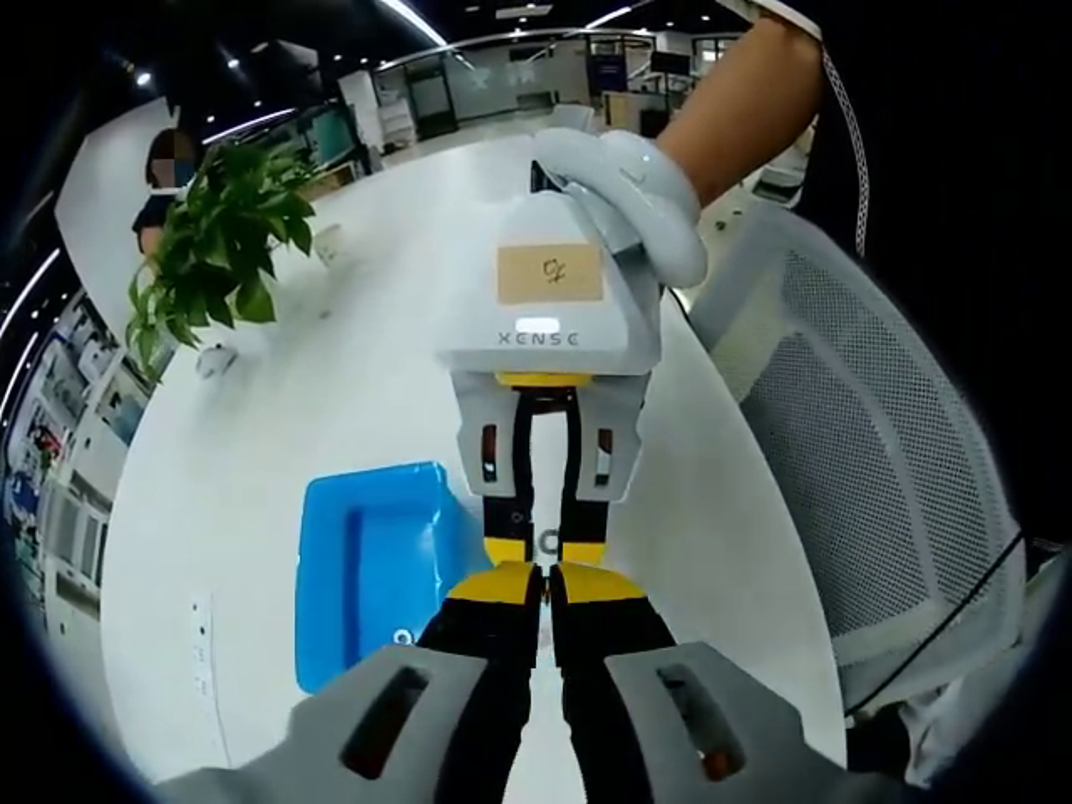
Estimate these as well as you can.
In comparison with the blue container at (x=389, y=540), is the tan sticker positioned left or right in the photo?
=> right
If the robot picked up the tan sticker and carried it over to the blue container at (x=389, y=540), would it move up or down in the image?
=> down
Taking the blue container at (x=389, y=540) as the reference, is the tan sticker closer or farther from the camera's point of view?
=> closer
